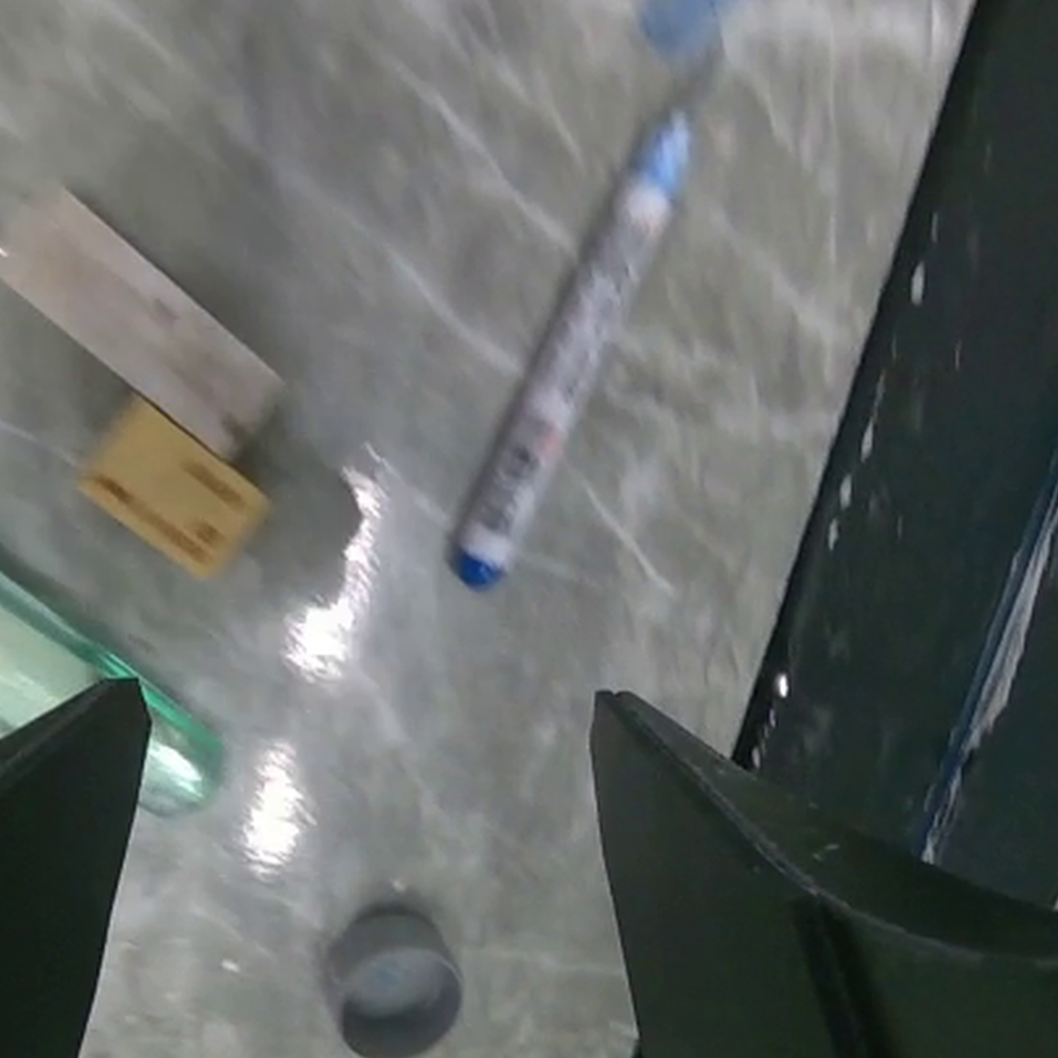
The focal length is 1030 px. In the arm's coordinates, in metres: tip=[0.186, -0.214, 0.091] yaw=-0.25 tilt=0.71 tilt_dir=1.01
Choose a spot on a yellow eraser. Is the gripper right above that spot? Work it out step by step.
Yellow eraser: pixel (153, 475)
Going straight down, the gripper lands at: (292, 593)
Offset right in the image: about -0.029 m
Offset up in the image: about 0.028 m
Image right, in the arm's axes = (cos(yaw), sin(yaw)) = (cos(-0.25), sin(-0.25)) = (0.969, -0.247)
Image up, in the arm's axes = (-sin(yaw), cos(yaw)) = (0.247, 0.969)
Move = offset right * image right + offset up * image up = -0.029 * (0.969, -0.247) + 0.028 * (0.247, 0.969) = (-0.021, 0.034) m
New position = tip + move = (0.186, -0.214) + (-0.021, 0.034) = (0.165, -0.180) m
Distance to move = sqrt((-0.021)^2 + 0.034^2) = 0.040 m
Lined up (within 0.02 m)? 0.040 >= 0.02, so no
